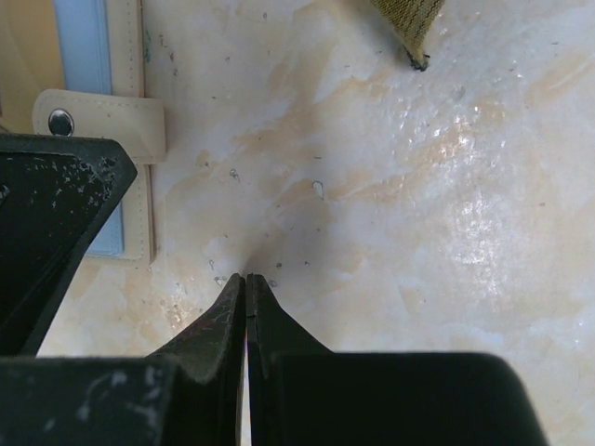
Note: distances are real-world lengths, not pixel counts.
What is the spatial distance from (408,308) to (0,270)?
0.405ft

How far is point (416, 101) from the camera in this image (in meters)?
0.13

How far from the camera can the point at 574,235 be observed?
0.440 ft

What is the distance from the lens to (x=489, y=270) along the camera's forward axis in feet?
0.46

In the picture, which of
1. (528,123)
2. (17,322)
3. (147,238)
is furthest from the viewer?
(147,238)

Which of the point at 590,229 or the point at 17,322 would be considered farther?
the point at 590,229

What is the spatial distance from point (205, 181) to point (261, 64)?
0.04 metres

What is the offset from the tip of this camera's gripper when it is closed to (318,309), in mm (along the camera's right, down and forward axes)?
(26, 11, 3)

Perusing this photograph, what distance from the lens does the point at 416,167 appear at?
5.32 inches

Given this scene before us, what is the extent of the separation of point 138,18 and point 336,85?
0.233 feet

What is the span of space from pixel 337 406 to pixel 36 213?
3.17 inches

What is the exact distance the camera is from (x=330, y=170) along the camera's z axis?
0.455 ft

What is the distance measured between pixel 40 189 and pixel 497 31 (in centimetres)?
13.1

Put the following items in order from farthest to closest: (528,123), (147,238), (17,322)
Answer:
(147,238), (528,123), (17,322)

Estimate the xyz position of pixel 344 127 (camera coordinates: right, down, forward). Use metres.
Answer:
(0.015, -0.031, 0.135)

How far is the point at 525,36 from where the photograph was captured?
0.12 meters

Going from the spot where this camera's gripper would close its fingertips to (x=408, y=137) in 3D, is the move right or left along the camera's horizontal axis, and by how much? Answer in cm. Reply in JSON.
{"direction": "right", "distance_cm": 5.4}

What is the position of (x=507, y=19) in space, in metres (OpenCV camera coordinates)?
(0.061, -0.060, 0.123)

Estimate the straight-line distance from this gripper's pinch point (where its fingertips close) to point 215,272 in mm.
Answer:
15

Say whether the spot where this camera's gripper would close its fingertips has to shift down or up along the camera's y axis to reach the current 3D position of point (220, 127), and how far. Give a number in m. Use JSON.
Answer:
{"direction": "up", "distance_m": 0.055}

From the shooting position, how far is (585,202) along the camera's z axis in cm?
13.2

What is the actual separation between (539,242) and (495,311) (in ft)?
0.09

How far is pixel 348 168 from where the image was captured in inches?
5.42

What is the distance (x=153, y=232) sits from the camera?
0.498 feet

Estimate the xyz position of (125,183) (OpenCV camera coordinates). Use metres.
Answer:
(-0.047, -0.011, 0.106)

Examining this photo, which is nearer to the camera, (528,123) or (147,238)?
(528,123)
